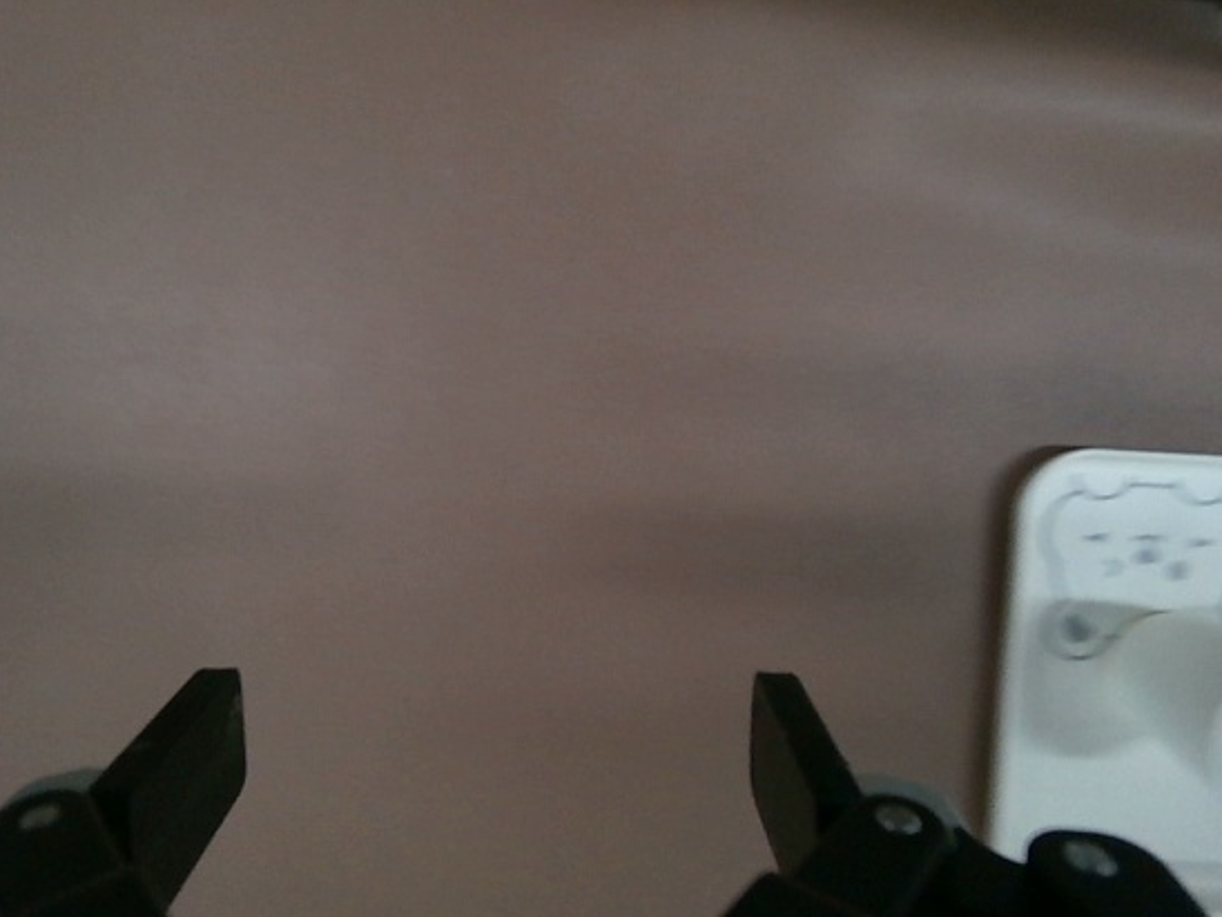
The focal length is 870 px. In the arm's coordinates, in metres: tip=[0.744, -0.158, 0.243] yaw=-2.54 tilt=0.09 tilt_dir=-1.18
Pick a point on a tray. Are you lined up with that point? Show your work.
Tray: pixel (1113, 518)
Where the gripper would land: (521, 524)
Offset right in the picture ≈ 0.284 m
Offset up in the picture ≈ -0.005 m
Picture right, in the arm's axes = (cos(yaw), sin(yaw)) = (cos(-2.54), sin(-2.54)) = (-0.824, -0.566)
Picture up, in the arm's axes = (-sin(yaw), cos(yaw)) = (0.566, -0.824)
Move = offset right * picture right + offset up * picture up = 0.284 * (-0.824, -0.566) + (-0.005) * (0.566, -0.824) = (-0.237, -0.157) m
Target = tip + move = (0.744, -0.158) + (-0.237, -0.157) = (0.507, -0.315) m
Distance to move = sqrt((-0.237)^2 + (-0.157)^2) = 0.284 m
Lined up (within 0.02 m)? 0.284 >= 0.02, so no
